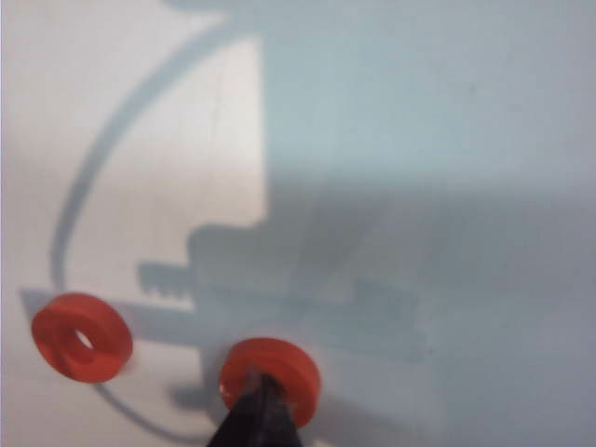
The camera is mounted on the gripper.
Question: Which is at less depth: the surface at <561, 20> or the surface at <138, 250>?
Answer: The surface at <561, 20>.

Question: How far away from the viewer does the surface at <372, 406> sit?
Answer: 10.1cm.

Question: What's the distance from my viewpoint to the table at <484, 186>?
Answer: 7.5cm.

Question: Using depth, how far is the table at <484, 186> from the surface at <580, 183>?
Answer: 1.5cm.

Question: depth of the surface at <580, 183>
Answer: 7.2cm.

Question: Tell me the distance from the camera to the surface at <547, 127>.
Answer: 6.9cm.

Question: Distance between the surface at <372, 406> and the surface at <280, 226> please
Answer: 5.0cm.

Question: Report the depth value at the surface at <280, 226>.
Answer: 8.5cm.

